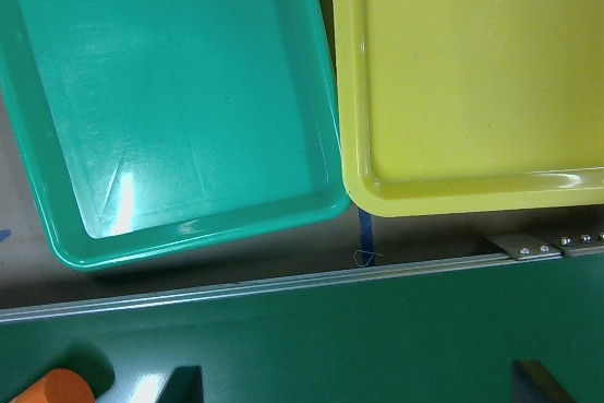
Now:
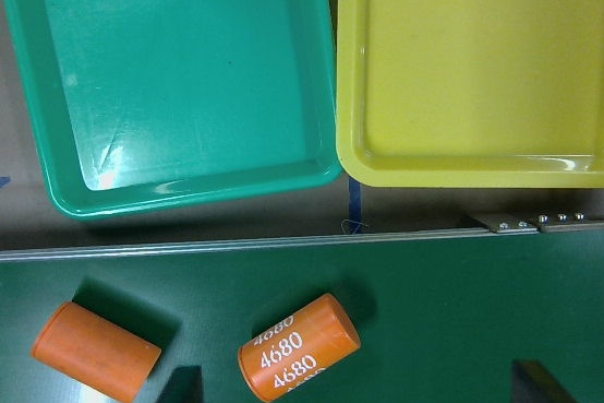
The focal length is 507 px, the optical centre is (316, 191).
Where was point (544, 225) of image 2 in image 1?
[567, 249]
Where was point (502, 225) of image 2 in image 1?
[522, 251]
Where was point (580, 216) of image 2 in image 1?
out of view
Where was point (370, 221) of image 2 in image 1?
[383, 250]
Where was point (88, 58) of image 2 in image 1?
[81, 104]
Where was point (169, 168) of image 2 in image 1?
[172, 210]
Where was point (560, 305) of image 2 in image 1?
[590, 331]
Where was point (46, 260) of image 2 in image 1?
[51, 318]
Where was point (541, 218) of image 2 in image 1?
[563, 241]
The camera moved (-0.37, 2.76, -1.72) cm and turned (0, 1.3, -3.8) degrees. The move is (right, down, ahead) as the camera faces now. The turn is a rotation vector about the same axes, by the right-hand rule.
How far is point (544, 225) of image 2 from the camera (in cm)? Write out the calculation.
Match in image 1: (567, 249)
Lens distortion: small
With the camera's turn undone = (567, 249) rotated by (0, -1.3, 3.8) degrees = (549, 264)
Disparity in y = 264 − 225 = 39 px
Pixels from centre = 264 − 191 = 73 px
Depth = (focal length × move down − pixels from centre × move ahead) / disparity = (507 × 2.76 − 73 × (-1.72)) / 39 = (1399.32 − (-125.56)) / 39 = 1524.88 / 39 = 39.1 cm
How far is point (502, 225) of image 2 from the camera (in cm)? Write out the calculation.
Match in image 1: (522, 251)
Lens distortion: small
With the camera's turn undone = (522, 251) rotated by (0, -1.3, 3.8) degrees = (504, 263)
Disparity in y = 263 − 225 = 38 px
Pixels from centre = 263 − 191 = 72 px
Depth = (focal length × move down − pixels from centre × move ahead) / disparity = (507 × 2.76 − 72 × (-1.72)) / 38 = (1399.32 − (-123.84)) / 38 = 1523.16 / 38 = 40.1 cm
